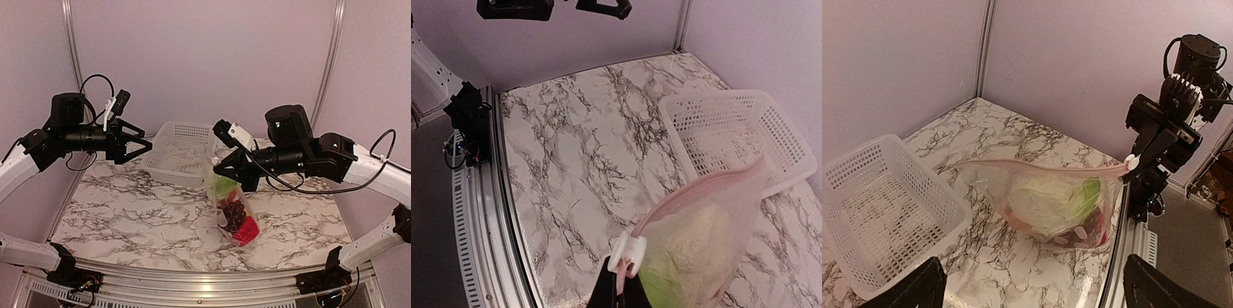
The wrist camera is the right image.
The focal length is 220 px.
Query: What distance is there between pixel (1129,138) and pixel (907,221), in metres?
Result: The distance is about 0.78 metres.
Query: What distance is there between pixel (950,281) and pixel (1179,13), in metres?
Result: The distance is about 0.96 metres.
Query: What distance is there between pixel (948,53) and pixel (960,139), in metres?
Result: The distance is about 0.32 metres.
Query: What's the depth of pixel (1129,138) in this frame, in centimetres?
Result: Roughly 78 centimetres.
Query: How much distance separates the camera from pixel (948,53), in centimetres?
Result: Roughly 66 centimetres from the viewpoint.
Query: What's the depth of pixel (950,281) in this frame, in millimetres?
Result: 361 millimetres from the camera.
